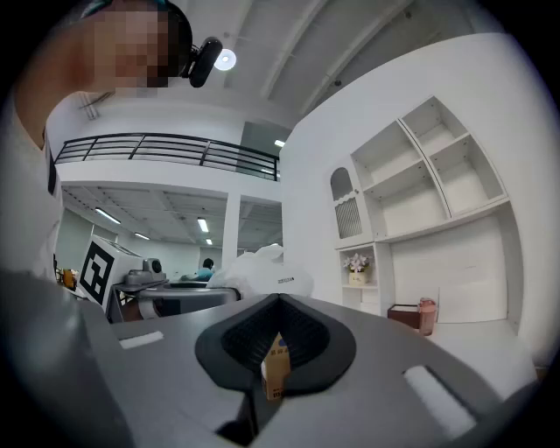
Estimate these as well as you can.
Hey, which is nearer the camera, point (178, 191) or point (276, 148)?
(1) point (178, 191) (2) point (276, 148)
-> 1
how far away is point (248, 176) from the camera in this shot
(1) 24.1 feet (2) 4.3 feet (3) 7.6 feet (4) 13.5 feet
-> 3
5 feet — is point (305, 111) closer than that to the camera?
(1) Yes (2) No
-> 2
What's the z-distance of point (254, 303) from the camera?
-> 0.3 feet.
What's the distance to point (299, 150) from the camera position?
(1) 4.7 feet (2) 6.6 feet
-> 2
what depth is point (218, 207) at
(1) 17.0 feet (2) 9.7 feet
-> 2
